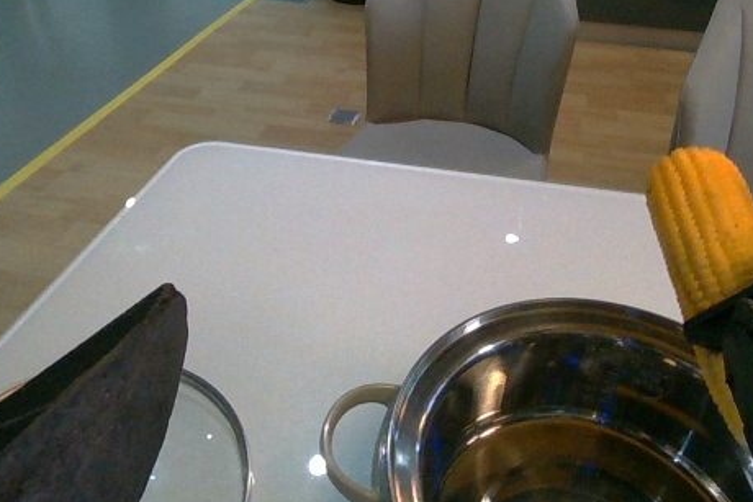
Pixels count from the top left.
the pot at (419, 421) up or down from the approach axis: down
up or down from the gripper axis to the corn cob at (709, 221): down
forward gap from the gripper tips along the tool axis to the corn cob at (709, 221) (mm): 145
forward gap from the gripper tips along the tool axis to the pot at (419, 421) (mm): 159
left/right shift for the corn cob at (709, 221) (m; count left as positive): -0.12
